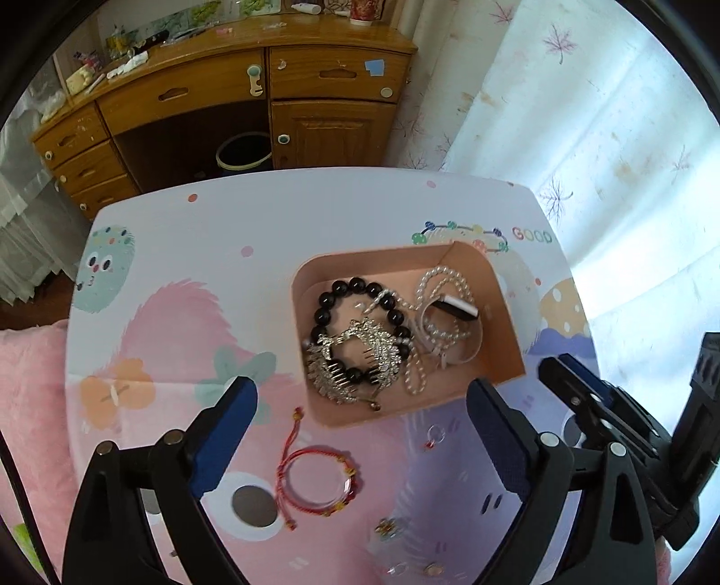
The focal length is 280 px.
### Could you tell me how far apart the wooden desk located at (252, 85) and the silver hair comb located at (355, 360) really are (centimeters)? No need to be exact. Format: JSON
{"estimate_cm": 66}

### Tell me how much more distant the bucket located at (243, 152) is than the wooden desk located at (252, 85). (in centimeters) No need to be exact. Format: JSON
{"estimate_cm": 42}

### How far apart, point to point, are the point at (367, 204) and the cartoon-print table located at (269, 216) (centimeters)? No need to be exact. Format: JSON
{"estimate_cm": 11}

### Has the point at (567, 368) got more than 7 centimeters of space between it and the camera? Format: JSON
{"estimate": true}

